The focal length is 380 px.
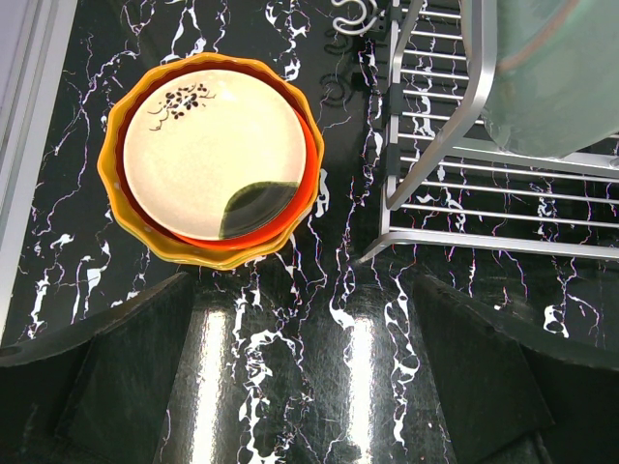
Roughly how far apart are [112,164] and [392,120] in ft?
0.800

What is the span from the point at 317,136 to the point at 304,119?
0.069 ft

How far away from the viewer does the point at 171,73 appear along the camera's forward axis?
334 millimetres

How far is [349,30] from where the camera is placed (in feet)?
1.416

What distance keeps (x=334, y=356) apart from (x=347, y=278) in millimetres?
76

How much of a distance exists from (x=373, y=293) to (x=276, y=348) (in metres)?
0.109

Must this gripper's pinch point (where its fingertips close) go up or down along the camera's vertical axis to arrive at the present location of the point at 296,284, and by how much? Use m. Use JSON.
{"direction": "down", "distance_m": 0.029}

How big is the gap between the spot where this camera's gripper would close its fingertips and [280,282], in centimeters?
22.7

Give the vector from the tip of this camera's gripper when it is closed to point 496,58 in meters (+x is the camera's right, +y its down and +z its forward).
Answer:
(0.079, -0.092, 0.005)

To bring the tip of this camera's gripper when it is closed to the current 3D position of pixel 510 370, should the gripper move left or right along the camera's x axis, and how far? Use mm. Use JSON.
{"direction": "right", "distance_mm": 44}

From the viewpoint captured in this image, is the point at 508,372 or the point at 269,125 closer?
the point at 508,372

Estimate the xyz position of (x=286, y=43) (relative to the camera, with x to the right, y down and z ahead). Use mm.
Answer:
(-27, -217, 423)

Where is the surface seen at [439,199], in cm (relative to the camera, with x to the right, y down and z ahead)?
(13.7, -3.8, 39.9)

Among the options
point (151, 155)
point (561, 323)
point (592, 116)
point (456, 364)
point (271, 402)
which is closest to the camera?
point (456, 364)

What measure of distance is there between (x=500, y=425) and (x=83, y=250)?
0.389m

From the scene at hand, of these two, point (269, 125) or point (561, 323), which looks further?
point (561, 323)

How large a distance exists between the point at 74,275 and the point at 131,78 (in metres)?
0.215

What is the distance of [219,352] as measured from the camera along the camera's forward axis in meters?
0.356

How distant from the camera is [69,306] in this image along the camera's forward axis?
1.167 ft

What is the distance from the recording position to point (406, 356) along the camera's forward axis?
36.6 cm

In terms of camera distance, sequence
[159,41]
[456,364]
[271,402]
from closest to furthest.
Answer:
[456,364] < [271,402] < [159,41]

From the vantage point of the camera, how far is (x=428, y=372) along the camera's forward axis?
1.196ft

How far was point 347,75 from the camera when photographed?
420mm

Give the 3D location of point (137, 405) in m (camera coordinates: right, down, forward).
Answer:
(-0.046, 0.045, 0.099)

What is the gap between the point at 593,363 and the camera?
0.061 m

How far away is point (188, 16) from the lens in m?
0.422

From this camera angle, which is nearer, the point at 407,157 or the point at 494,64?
the point at 494,64
